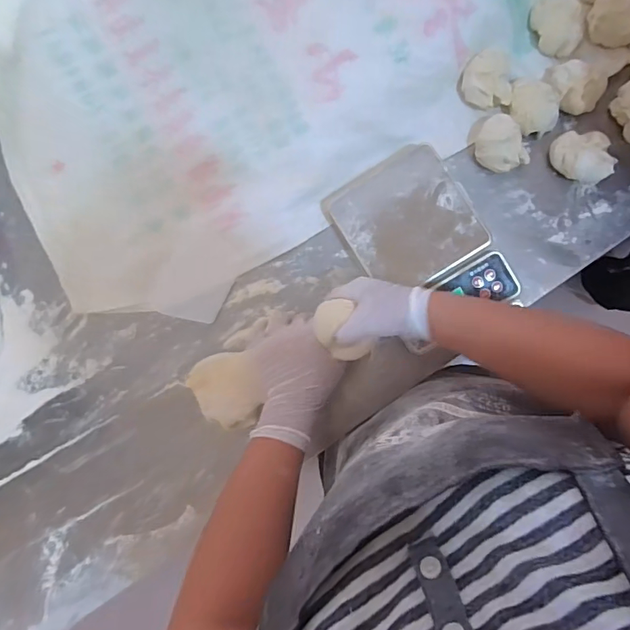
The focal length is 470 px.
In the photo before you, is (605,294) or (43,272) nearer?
(43,272)

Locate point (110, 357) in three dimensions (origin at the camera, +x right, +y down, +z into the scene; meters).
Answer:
(-0.261, 0.052, 0.653)

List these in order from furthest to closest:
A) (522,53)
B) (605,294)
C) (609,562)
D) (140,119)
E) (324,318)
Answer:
(605,294) > (140,119) > (522,53) > (324,318) > (609,562)

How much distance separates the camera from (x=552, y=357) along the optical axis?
387 millimetres

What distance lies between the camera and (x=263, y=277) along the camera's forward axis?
0.62 m

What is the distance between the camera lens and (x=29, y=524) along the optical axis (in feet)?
2.20

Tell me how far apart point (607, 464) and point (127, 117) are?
2.180 ft

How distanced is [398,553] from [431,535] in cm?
2.0

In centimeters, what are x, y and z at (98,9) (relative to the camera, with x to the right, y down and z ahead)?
(-27.2, -39.1, 61.4)

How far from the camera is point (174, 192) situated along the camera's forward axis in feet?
2.07

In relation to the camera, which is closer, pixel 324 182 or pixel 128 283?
pixel 324 182

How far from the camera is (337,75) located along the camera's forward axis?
541 millimetres

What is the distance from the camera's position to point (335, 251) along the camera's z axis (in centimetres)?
60.3

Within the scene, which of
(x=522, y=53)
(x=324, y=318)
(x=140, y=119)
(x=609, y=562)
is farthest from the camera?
(x=140, y=119)

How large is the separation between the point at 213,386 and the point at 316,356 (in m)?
0.14

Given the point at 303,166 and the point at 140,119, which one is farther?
the point at 140,119

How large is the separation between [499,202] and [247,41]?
369mm

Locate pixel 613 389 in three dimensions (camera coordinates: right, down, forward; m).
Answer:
(0.233, 0.057, 0.347)

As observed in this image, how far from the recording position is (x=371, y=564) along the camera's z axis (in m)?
0.25

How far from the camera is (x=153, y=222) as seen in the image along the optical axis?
638 mm

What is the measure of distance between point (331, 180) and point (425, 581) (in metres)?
0.46

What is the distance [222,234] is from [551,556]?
0.51m

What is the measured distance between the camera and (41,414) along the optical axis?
2.204 feet
